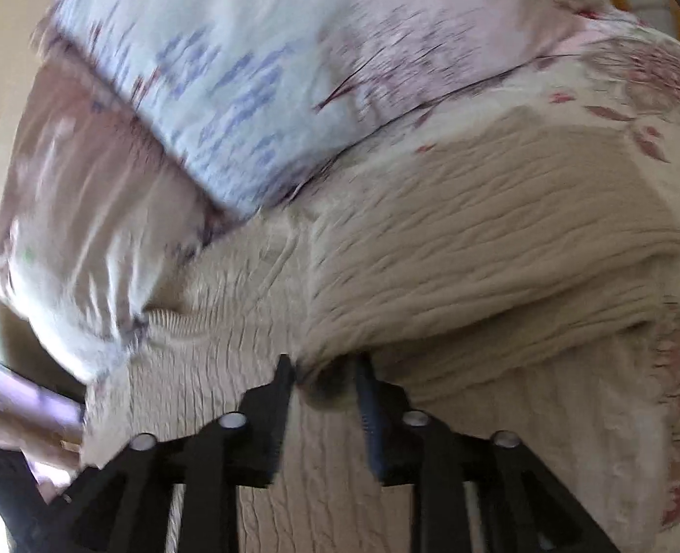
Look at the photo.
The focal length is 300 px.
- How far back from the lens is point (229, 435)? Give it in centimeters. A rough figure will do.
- 7 centimeters
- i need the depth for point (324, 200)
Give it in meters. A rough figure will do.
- 0.22 meters
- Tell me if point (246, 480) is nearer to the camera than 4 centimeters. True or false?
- false
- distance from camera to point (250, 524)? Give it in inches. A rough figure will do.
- 5 inches
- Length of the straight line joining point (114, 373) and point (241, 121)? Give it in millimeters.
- 468 millimeters
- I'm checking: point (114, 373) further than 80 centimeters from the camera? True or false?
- false
